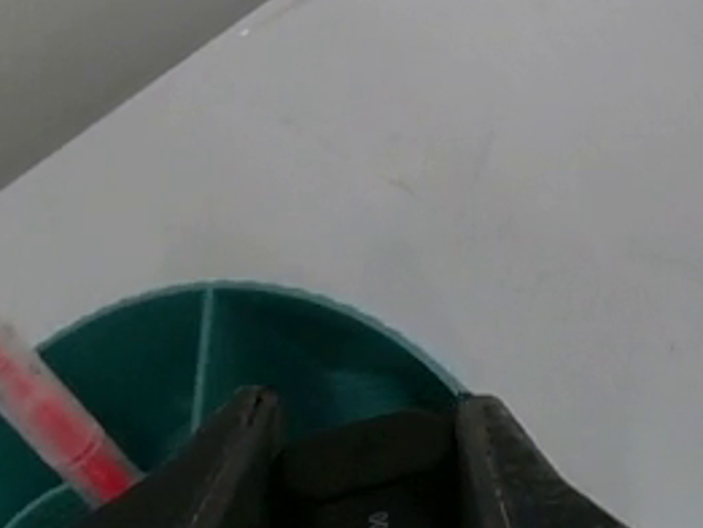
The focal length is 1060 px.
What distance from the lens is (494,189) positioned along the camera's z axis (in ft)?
1.02

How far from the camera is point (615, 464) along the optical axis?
271mm

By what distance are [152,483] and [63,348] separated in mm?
129

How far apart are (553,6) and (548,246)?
7.9 cm

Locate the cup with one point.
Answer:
(219,321)

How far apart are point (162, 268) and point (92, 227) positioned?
0.110ft

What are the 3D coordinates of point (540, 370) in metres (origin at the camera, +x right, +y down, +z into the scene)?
(0.052, 0.029, 0.287)

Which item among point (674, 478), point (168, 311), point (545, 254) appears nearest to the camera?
point (168, 311)

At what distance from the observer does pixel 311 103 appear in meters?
0.34

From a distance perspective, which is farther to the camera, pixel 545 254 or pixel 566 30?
pixel 566 30

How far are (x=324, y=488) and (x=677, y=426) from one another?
0.16 m

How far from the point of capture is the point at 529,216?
0.30 meters

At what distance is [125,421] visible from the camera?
0.24 m

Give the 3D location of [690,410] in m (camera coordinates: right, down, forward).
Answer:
(0.088, 0.038, 0.268)

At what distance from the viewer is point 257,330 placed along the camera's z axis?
0.728ft

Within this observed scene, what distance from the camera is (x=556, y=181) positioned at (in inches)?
11.97

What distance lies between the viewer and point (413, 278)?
1.019 ft

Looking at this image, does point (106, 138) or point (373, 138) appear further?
point (106, 138)
